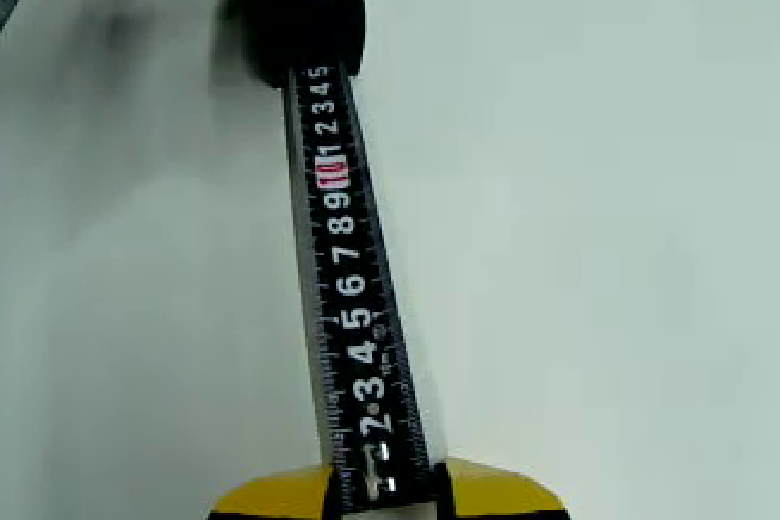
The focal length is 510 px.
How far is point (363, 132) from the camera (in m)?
0.18
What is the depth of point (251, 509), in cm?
8.1
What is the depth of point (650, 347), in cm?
13.5
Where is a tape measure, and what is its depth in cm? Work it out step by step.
Location: (361, 368)
Endpoints: (307, 295), (389, 278)
Size in the image = √((389 − 307)² + (295 − 278)²) = 84 px
Actual size ≈ 2.2 cm
Depth = focal length × actual size ÷ size in the image = 510 × 2.2 ÷ 84 = 13.4 cm
